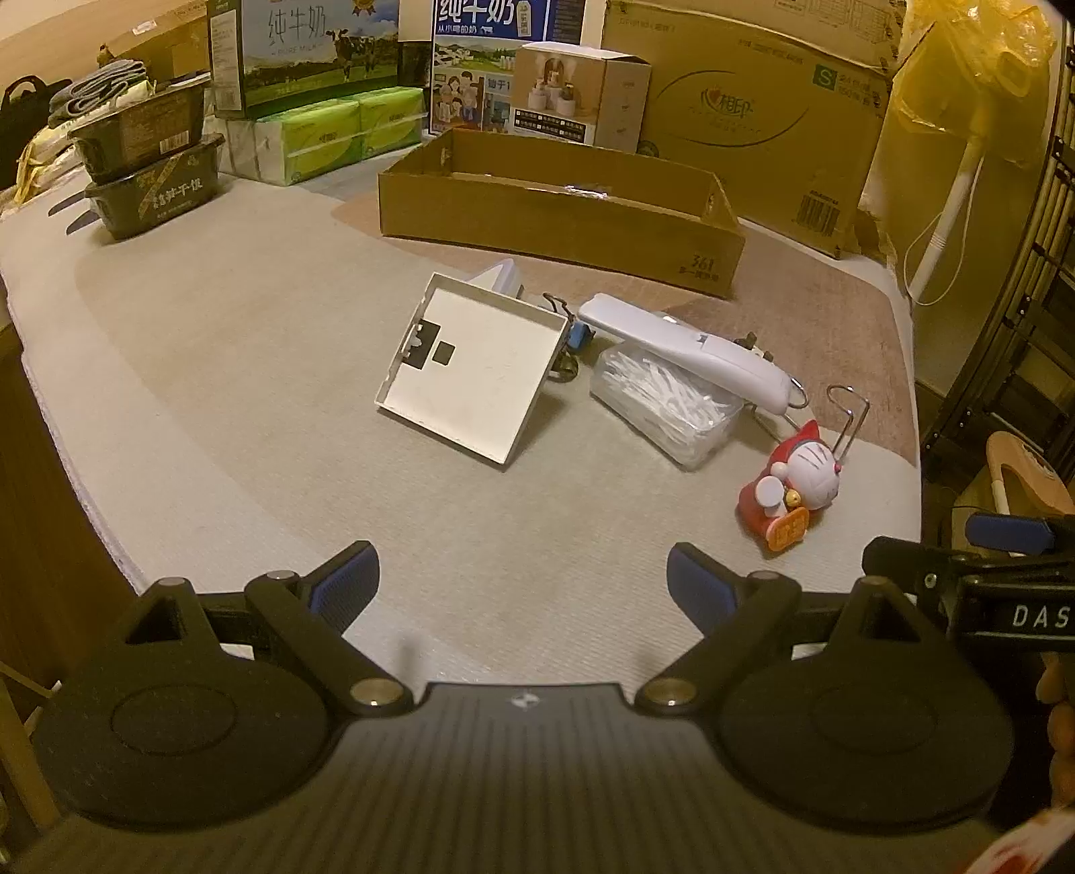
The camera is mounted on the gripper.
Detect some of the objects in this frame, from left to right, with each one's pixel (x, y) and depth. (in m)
black plastic food container: [131, 205]; 0.431 m
green milk carton box: [268, 57]; 0.459 m
green tissue pack: [290, 146]; 0.518 m
blue milk carton box: [475, 43]; 0.602 m
large brown cardboard box: [586, 95]; 0.503 m
large brown cardboard box: [635, 214]; 0.394 m
white handheld device: [721, 362]; 0.287 m
large brown cardboard box: [789, 129]; 0.496 m
red white cat figurine: [800, 478]; 0.241 m

